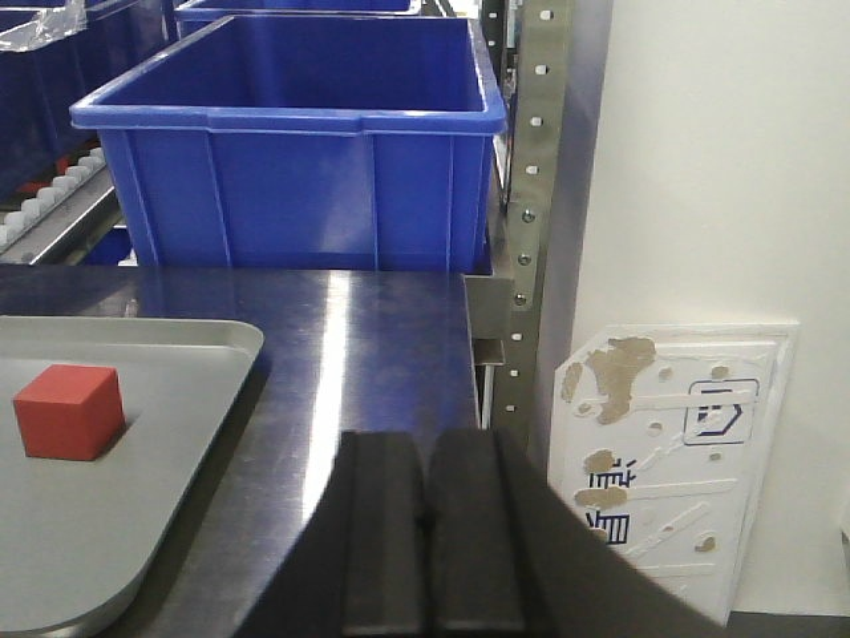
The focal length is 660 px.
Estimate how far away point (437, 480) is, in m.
0.098
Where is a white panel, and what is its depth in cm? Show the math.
Position in the image: (678, 451)
Opposite edges: (552, 424), (763, 474)
Apparent size = √((763 - 552)² + (474 - 424)²) = 217 px
Actual size ≈ 31.2 cm
Depth = focal length · actual size / apparent size = 660 · 31.2 / 217 = 94.9 cm
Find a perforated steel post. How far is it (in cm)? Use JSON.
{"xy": [531, 200], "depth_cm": 69.8}
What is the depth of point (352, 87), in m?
0.946
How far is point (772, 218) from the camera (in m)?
0.792
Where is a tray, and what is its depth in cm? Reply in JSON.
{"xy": [199, 399], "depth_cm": 38.8}
